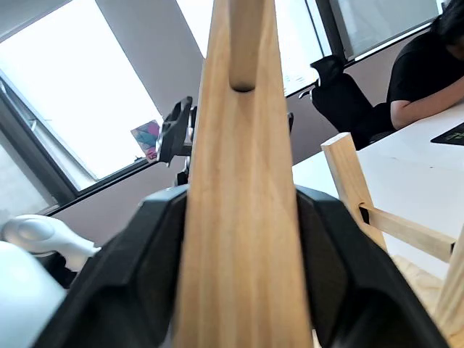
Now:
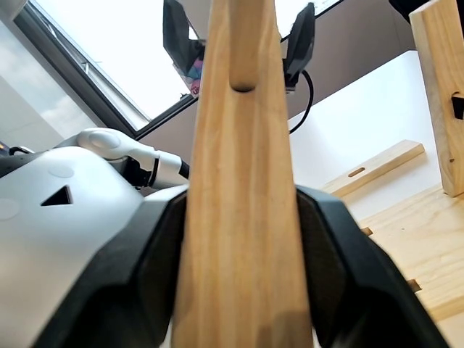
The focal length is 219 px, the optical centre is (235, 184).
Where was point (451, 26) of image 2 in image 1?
[351, 156]
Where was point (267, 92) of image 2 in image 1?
moved
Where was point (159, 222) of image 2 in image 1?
on the gripper
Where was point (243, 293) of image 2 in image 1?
moved
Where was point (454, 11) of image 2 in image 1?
[353, 146]
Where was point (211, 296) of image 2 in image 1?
moved
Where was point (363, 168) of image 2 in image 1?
hidden
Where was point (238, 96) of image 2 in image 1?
moved
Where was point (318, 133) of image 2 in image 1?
hidden
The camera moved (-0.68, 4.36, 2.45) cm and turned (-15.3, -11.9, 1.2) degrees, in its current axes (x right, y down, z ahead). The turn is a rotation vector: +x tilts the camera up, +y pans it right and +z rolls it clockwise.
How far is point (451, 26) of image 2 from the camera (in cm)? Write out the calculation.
In image 1: (351, 156)
Lens distortion: too large to triangulate
Depth by eye ≈ 20.1 cm
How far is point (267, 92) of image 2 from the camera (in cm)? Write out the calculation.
In image 1: it moved, so can't triangulate
Depth by eye ≈ 10.0 cm
